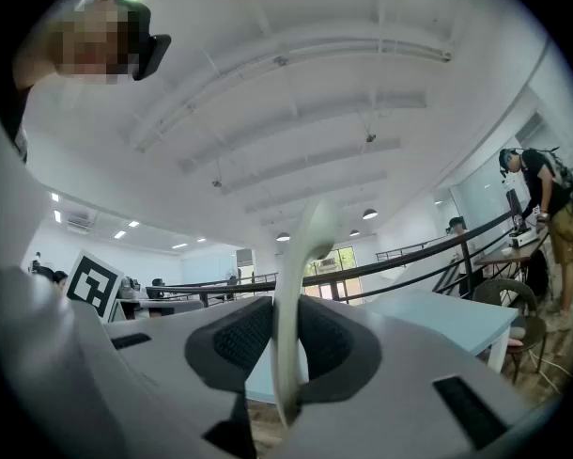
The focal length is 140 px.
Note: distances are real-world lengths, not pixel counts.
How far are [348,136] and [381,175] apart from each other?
2.412 metres

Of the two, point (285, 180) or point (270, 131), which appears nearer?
point (270, 131)

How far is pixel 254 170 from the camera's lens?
380.0cm

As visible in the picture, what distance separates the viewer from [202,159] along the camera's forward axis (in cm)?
288.4

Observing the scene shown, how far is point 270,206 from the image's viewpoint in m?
5.471

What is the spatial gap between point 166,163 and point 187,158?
562 millimetres

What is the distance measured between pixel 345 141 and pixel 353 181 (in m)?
1.889

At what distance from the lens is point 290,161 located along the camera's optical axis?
12.130 ft

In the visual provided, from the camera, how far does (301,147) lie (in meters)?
3.231

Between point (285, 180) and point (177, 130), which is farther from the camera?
point (285, 180)

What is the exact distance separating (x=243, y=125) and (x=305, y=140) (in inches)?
57.87

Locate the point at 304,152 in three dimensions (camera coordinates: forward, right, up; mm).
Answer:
(3421, 475, 2007)

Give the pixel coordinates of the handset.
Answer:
(294,297)

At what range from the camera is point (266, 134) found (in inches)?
103.02

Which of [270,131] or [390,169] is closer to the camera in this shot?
[270,131]

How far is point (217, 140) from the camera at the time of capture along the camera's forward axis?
2533mm

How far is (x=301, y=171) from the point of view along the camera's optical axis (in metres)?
4.110

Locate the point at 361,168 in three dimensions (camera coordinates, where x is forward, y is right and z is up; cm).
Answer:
(410.2, 244.5, 198.3)
